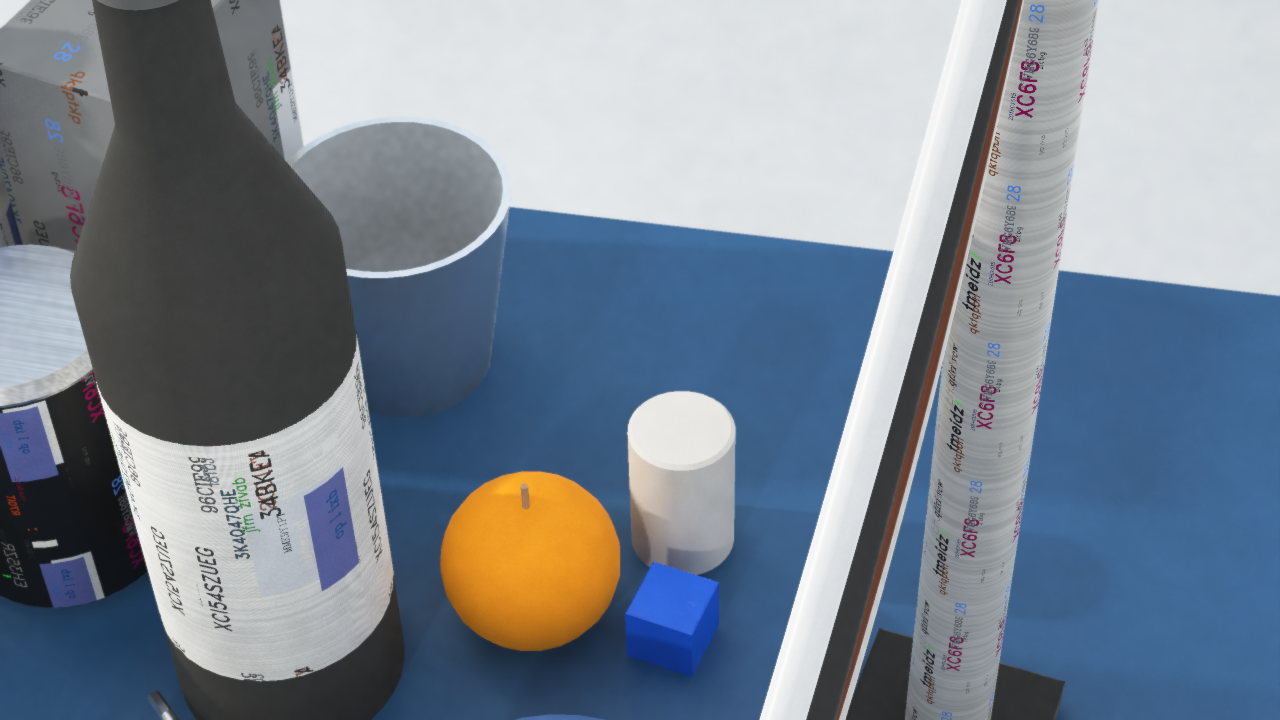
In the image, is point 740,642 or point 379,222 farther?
point 379,222

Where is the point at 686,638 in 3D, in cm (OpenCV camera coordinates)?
(1.5, 9.2, 75.3)

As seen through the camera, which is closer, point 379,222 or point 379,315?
point 379,315

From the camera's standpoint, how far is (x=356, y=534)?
2.293ft

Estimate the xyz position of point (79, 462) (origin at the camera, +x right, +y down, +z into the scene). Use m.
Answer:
(-0.182, 0.033, 0.744)

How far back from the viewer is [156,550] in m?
0.69

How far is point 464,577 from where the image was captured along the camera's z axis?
0.75 meters

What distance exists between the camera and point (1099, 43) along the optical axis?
2410 mm

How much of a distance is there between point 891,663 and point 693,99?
1.65 metres

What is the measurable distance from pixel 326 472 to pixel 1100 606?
11.01 inches

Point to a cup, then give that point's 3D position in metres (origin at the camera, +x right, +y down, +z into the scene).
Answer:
(410, 222), at (-0.087, -0.052, 0.868)

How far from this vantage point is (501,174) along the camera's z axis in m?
0.82

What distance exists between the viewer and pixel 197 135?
59.3 centimetres

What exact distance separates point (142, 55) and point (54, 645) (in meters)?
0.28

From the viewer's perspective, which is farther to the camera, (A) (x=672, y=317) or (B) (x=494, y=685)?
(A) (x=672, y=317)

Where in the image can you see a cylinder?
(682, 481)

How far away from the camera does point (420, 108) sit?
235.9 centimetres

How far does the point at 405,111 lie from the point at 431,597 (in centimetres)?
160.7

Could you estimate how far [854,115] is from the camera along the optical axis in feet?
7.67
